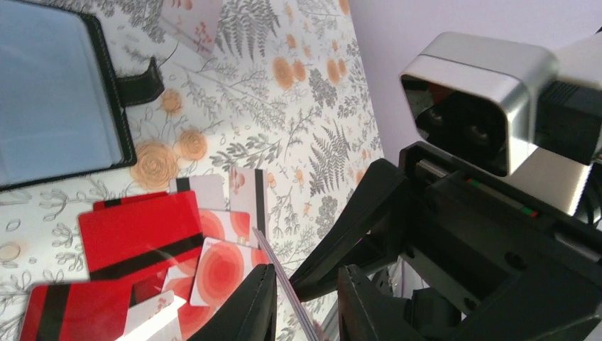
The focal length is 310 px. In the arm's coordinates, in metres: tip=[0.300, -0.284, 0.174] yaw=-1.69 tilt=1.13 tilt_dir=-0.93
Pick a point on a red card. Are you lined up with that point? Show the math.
Red card: pixel (140, 234)
Spot straight below the gripper: (80, 264)
Error right in the image ≈ 0.035 m
Error up in the image ≈ 0.018 m
Image right, in the arm's axes = (cos(yaw), sin(yaw)) = (cos(-1.69), sin(-1.69)) = (-0.119, -0.993)
Image up, in the arm's axes = (-sin(yaw), cos(yaw)) = (0.993, -0.119)
Move = error right × image right + error up × image up = 0.035 × (-0.119, -0.993) + 0.018 × (0.993, -0.119) = (0.014, -0.037) m
Target = tip + move = (0.300, -0.284) + (0.014, -0.037) = (0.314, -0.321) m
Length of the move = √(0.014² + (-0.037)²) = 0.040 m
Lined up (within 0.02 m)? 0.040 ≥ 0.02, so no
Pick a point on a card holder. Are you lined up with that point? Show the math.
Card holder: pixel (40, 131)
Spot straight below the gripper: (80, 264)
Error right in the image ≈ -0.035 m
Error up in the image ≈ 0.072 m
Image right, in the arm's axes = (cos(yaw), sin(yaw)) = (cos(-1.69), sin(-1.69)) = (-0.119, -0.993)
Image up, in the arm's axes = (-sin(yaw), cos(yaw)) = (0.993, -0.119)
Move = error right × image right + error up × image up = -0.035 × (-0.119, -0.993) + 0.072 × (0.993, -0.119) = (0.076, 0.026) m
Target = tip + move = (0.300, -0.284) + (0.076, 0.026) = (0.376, -0.258) m
Length of the move = √(0.076² + 0.026²) = 0.080 m
Lined up (within 0.02 m)? 0.080 ≥ 0.02, so no
